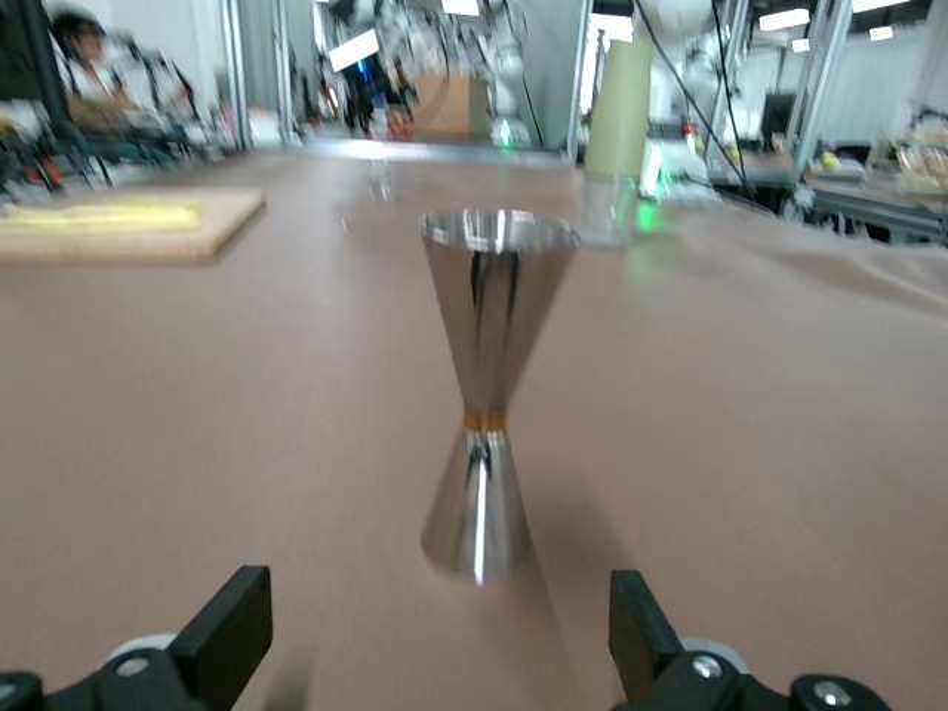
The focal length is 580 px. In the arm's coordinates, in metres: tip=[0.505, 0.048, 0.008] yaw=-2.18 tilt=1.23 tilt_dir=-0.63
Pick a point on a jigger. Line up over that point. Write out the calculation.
Jigger: at (498, 265)
Going straight down, the gripper lands at: (442, 629)
Gap right in the picture ≈ 0.013 m
Gap up in the picture ≈ 0.024 m
Picture right, in the arm's axes = (cos(yaw), sin(yaw)) = (cos(-2.18), sin(-2.18)) = (-0.572, -0.820)
Picture up, in the arm's axes = (-sin(yaw), cos(yaw)) = (0.820, -0.572)
Move = gap right × picture right + gap up × picture up = 0.013 × (-0.572, -0.820) + 0.024 × (0.820, -0.572) = (0.012, -0.024) m
Target = tip + move = (0.505, 0.048) + (0.012, -0.024) = (0.517, 0.024) m
Length of the move = √(0.012² + (-0.024)²) = 0.027 m
Already lined up (within 0.02 m)? 0.027 ≥ 0.02, so no
